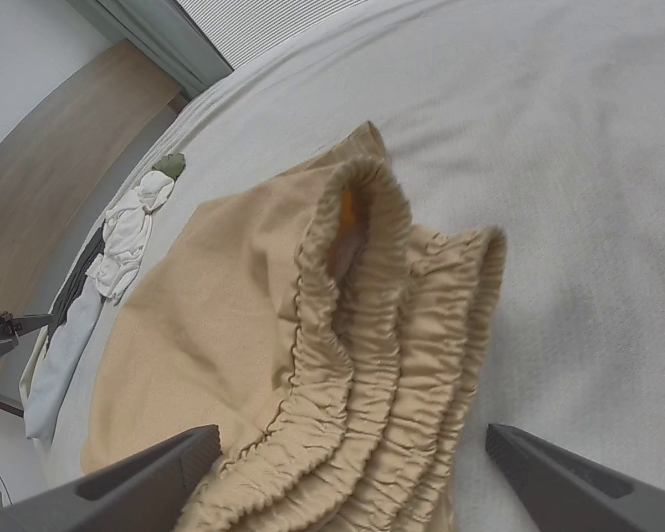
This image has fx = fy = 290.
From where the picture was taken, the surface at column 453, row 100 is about 18.2 cm away.
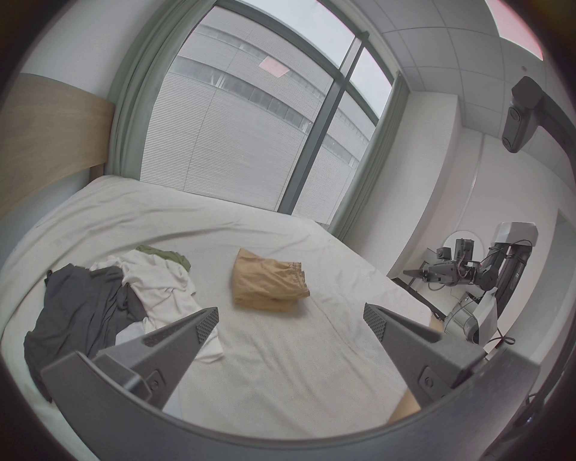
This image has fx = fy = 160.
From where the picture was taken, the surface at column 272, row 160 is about 135.8 cm away.
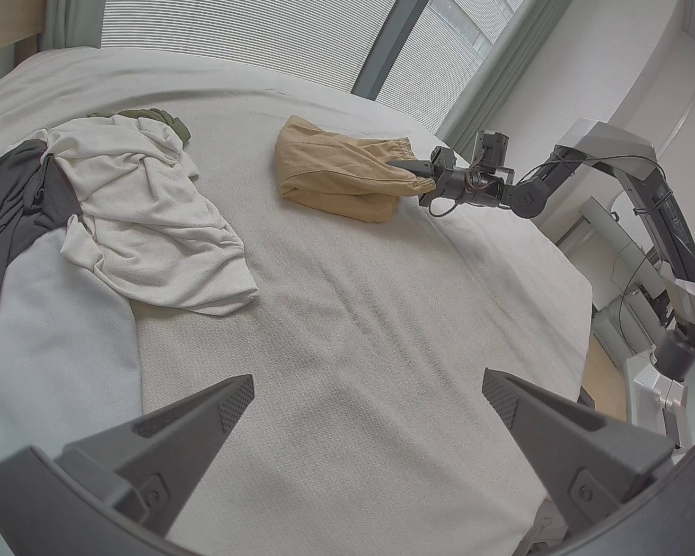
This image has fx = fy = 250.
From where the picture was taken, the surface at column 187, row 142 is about 28.4 cm away.
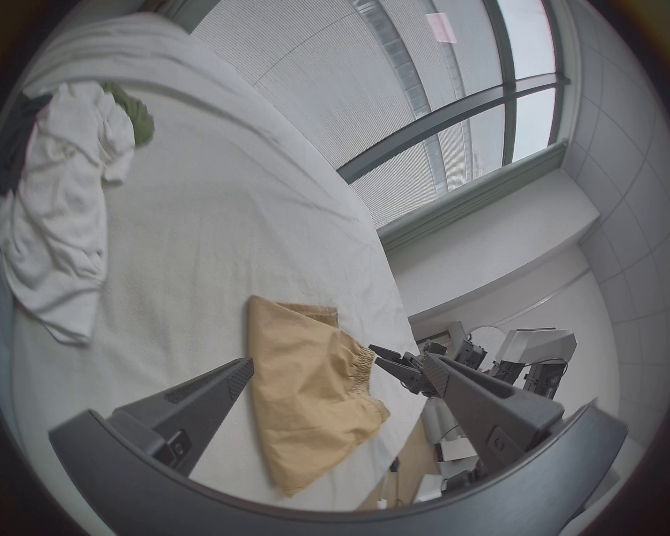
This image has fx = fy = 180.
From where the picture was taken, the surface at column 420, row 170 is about 128.7 cm away.
